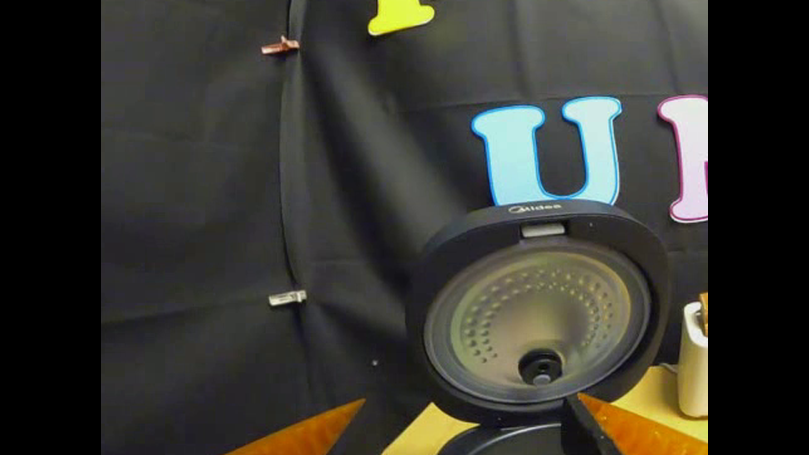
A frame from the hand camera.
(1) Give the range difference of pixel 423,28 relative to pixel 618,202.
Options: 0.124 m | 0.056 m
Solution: 0.124 m
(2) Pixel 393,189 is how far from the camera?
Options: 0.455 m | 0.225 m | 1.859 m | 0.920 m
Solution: 0.920 m
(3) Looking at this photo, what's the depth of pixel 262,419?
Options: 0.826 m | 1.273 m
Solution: 0.826 m
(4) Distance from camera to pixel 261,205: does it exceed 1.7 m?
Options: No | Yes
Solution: No
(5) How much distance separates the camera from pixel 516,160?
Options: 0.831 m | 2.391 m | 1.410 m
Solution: 0.831 m
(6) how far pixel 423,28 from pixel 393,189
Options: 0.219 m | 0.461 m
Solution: 0.461 m
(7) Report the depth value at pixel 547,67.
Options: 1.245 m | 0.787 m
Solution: 0.787 m
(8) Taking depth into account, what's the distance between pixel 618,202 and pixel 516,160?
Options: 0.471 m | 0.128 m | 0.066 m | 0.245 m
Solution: 0.245 m
